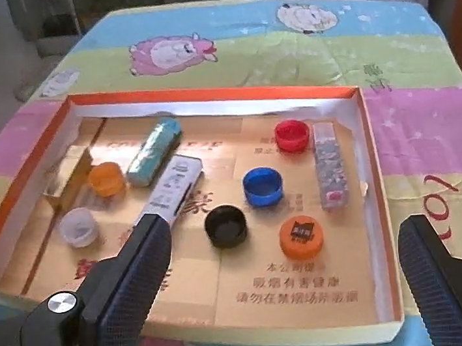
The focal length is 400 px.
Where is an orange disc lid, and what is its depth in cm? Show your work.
Location: (300, 234)
Opposite edges: (279, 237), (323, 237)
Apparent size = 323 - 279 = 44 px
Real size ≈ 2.9 cm
Distance = focal length * real size / apparent size = 400 * 2.9 / 44 = 26.4 cm
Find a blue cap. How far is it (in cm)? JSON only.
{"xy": [264, 187], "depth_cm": 30.2}
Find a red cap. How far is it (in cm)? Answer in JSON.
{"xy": [289, 134], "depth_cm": 35.8}
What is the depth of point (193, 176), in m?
0.311
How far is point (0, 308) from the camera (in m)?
0.216
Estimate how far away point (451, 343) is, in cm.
7.4
